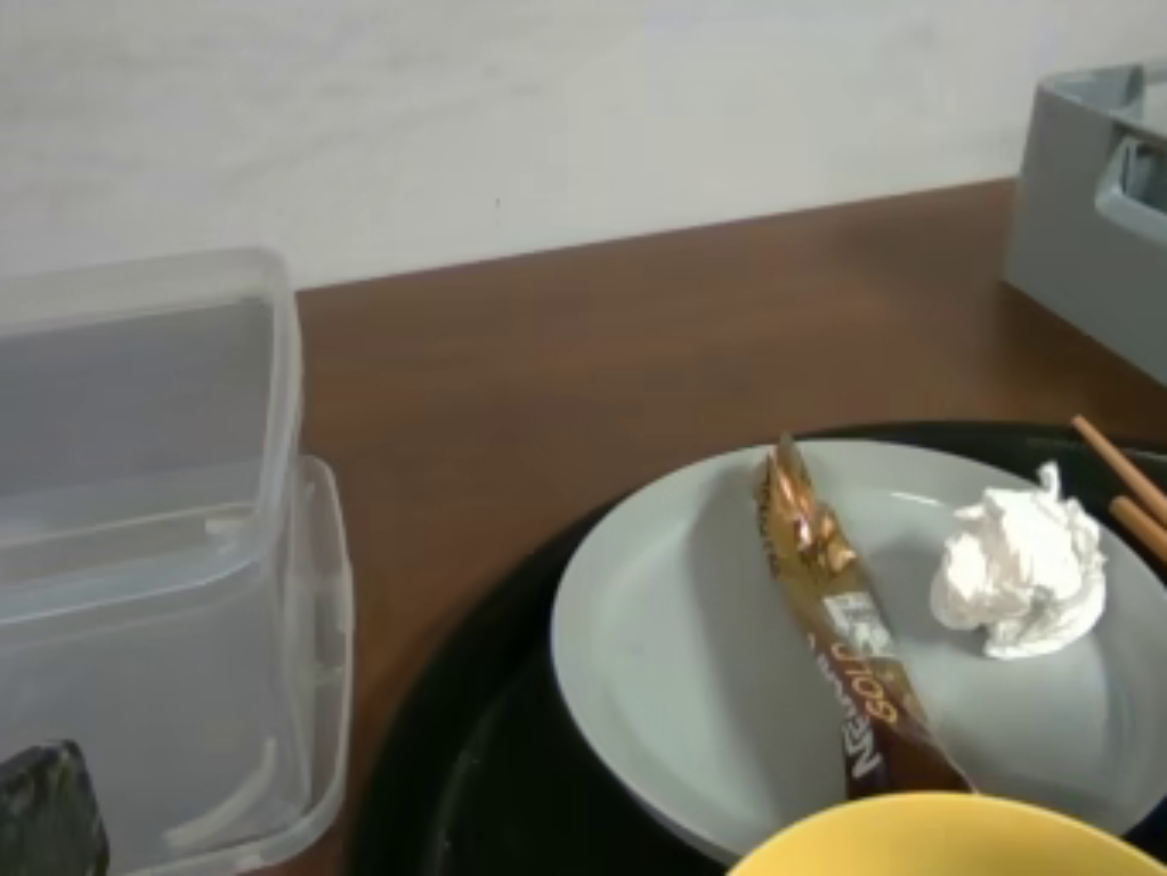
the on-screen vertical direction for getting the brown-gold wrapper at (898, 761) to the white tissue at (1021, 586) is up
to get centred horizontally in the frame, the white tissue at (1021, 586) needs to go left.
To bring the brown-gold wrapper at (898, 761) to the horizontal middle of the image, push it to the left.
